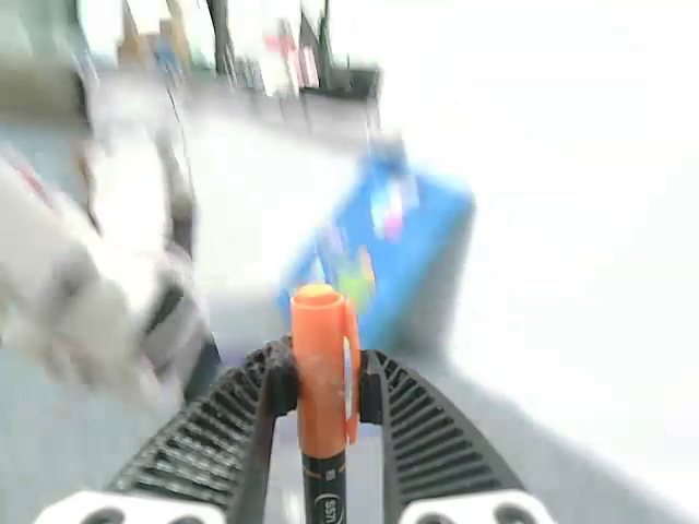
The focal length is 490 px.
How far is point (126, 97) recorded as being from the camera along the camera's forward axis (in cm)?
170.4

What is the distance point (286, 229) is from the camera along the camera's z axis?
3.200 feet

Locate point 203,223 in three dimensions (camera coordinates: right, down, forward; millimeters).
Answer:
(-412, -103, 1297)

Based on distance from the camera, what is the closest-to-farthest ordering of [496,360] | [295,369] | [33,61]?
[295,369], [496,360], [33,61]

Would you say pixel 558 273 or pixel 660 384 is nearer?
pixel 660 384

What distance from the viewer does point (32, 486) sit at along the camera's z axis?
1.320 ft

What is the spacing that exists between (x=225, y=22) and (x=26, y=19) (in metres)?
1.239

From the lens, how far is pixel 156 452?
0.085 m

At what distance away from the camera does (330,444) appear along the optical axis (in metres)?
0.121

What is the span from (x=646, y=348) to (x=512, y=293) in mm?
150

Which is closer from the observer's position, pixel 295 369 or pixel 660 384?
pixel 295 369

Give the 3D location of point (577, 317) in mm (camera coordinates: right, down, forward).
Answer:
(232, 58, 527)

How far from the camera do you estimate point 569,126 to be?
1.685 ft

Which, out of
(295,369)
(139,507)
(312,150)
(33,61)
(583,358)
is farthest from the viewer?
(33,61)

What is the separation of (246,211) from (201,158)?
0.851ft

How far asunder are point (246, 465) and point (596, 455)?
0.541 m

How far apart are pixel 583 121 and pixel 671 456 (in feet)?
1.102

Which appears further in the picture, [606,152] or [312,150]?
[312,150]

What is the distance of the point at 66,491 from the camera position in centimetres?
40.2

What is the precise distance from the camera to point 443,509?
72mm

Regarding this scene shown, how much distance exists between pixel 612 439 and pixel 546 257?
199 millimetres

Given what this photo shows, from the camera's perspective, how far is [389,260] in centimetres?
63.9

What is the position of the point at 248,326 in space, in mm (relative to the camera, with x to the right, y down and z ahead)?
(-160, 93, 707)
